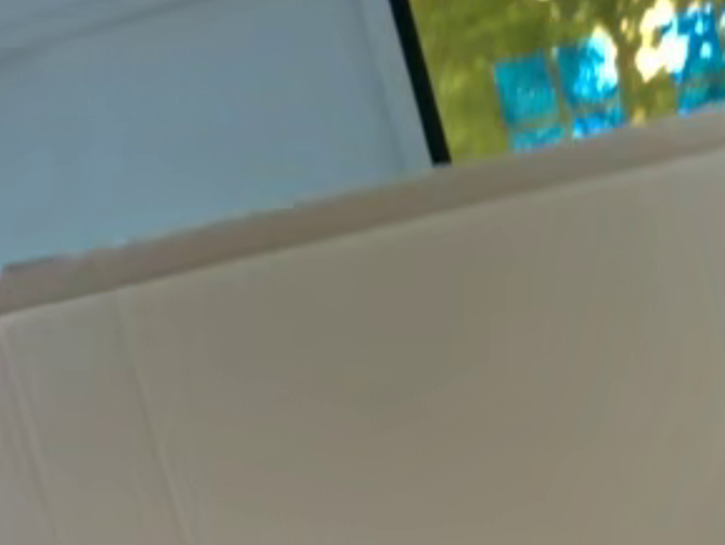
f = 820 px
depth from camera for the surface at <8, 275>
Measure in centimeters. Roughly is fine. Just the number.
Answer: 67
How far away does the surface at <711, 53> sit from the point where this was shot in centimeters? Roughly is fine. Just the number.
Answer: 222
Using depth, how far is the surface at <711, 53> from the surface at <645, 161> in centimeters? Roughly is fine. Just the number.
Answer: 189
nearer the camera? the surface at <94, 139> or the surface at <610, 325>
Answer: surface at <610, 325>
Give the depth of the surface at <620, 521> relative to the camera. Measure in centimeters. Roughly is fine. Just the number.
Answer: 60
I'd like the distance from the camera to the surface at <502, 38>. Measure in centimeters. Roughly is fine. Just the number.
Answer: 231
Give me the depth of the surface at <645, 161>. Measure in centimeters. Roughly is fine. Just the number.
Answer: 59
